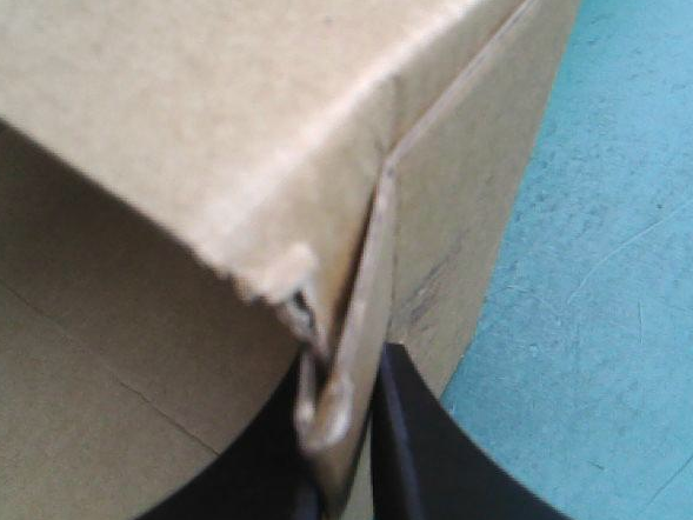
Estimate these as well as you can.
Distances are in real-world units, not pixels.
- direct distance point (233, 487)–point (418, 426): 0.029 meters
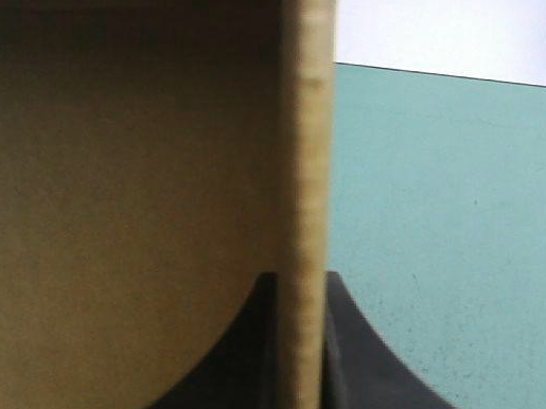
- direct distance point (458, 375)–point (155, 18): 0.328 meters
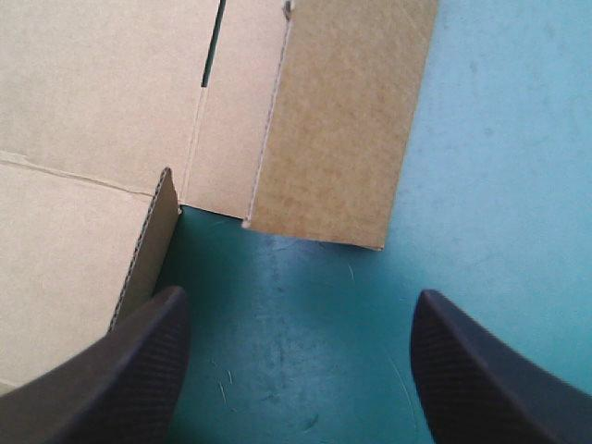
- direct distance point (573, 371)–point (198, 244): 0.181 meters
